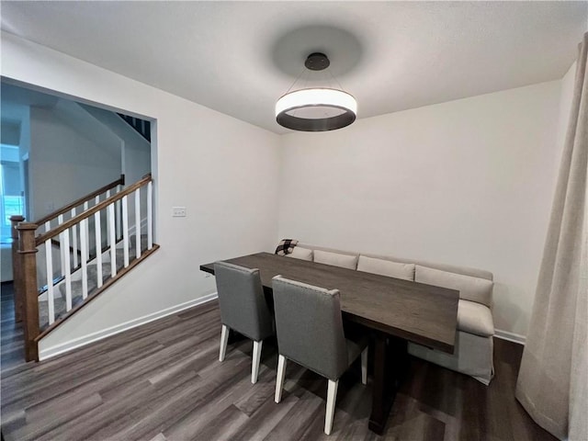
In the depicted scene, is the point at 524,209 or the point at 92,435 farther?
the point at 524,209

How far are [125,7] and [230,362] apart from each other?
2.68 metres

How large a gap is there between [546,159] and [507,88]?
0.78 m

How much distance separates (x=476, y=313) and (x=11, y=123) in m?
7.29

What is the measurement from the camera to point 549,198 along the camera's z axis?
7.54 ft

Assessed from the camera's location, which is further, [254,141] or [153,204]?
[254,141]

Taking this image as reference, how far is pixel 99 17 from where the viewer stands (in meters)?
1.63

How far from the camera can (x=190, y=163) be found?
2998 millimetres

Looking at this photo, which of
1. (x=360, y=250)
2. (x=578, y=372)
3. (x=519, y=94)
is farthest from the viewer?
(x=360, y=250)

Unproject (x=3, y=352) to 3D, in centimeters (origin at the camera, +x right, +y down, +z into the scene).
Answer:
(-250, 113, 210)

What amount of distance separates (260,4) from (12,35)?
197 cm

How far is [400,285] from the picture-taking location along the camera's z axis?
2047 millimetres

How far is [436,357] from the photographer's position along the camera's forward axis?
2.12 m

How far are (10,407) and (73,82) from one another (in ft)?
8.12

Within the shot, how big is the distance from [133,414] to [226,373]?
0.63 m

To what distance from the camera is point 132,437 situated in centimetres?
141

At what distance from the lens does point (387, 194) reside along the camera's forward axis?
3188mm

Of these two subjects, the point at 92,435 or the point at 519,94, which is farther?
the point at 519,94

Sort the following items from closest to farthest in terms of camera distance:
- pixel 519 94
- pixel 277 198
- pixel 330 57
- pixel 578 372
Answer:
pixel 578 372 → pixel 330 57 → pixel 519 94 → pixel 277 198

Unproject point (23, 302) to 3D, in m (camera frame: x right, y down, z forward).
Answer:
(-2.20, 0.67, 1.99)

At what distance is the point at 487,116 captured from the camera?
2547 mm

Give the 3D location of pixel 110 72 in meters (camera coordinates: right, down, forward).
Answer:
(-1.75, -1.42, 2.34)

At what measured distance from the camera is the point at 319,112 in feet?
10.3
